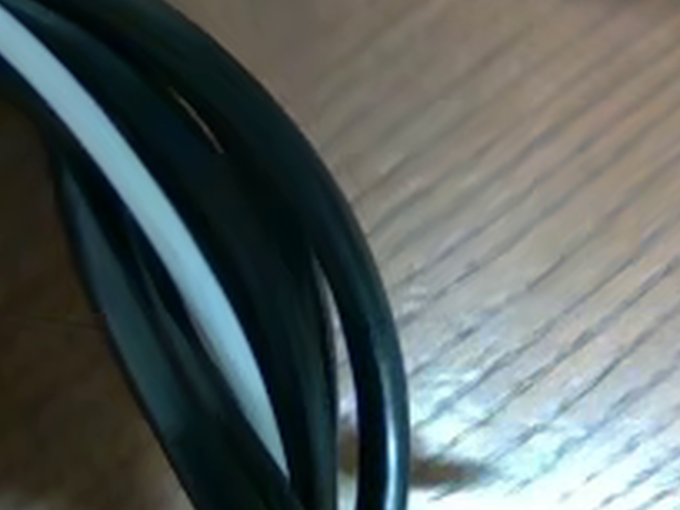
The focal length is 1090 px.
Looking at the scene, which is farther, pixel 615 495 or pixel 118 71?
pixel 615 495

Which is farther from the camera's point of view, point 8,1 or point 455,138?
point 455,138

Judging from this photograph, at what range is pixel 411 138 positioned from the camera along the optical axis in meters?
0.128

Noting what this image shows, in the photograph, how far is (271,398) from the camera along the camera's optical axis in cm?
10.2

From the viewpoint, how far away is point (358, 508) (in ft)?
0.354

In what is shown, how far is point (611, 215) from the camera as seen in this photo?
0.439 feet

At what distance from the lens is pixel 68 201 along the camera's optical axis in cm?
10.0

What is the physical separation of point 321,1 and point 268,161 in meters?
0.031

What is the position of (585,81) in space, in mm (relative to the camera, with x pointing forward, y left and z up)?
(131, -29, 21)

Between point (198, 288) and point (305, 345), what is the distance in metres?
0.012

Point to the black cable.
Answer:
(251,308)

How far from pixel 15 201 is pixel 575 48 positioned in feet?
0.222

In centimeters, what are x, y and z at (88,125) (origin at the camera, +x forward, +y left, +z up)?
(9.8, 2.3, 1.2)

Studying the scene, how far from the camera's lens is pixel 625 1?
13.1 cm

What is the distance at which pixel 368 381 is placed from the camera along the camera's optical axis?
0.347 ft

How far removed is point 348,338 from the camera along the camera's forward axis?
0.105 meters
